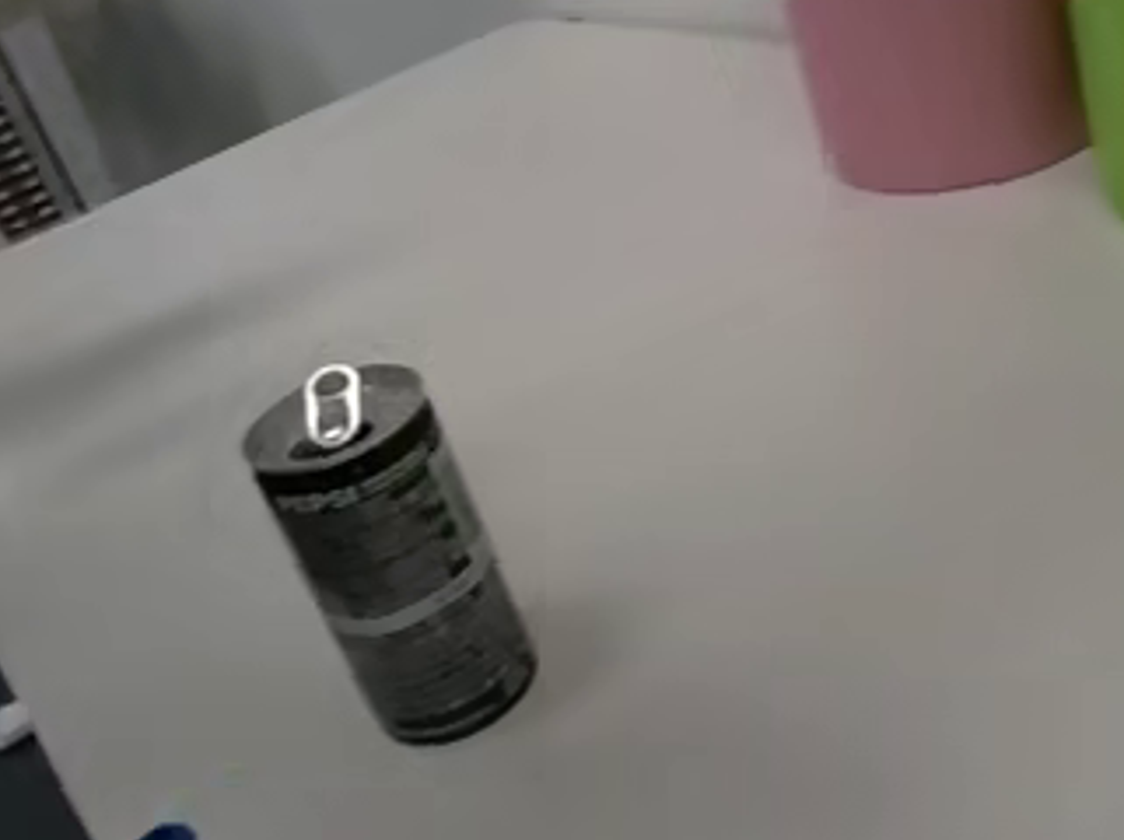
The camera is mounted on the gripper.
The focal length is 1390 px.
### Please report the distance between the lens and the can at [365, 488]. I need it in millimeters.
361 millimeters

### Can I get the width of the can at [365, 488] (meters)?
0.049 meters

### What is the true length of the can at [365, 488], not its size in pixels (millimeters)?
112 millimeters

